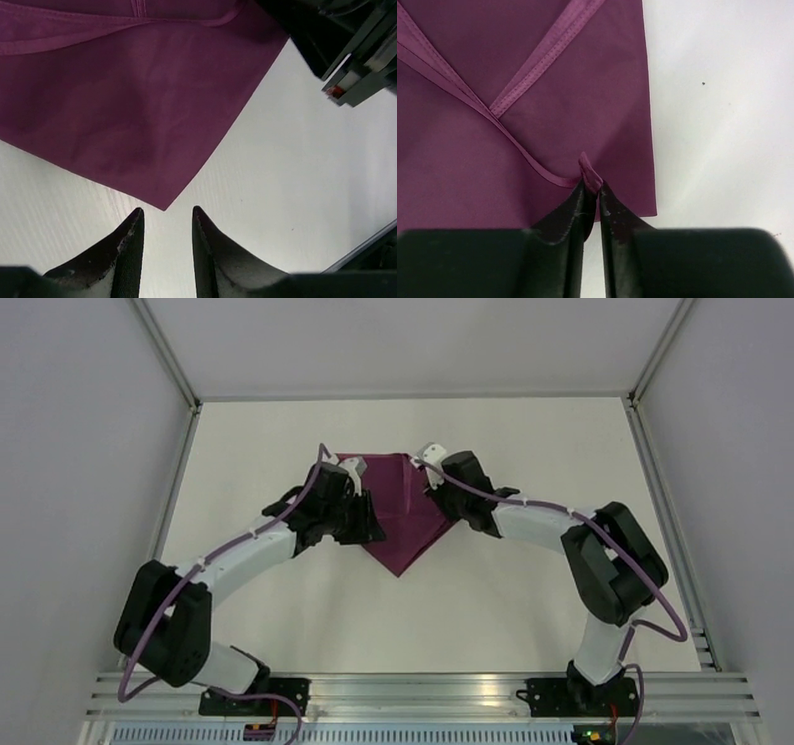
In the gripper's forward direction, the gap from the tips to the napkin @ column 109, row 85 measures 11.9 centimeters.
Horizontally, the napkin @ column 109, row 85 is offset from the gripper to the left.
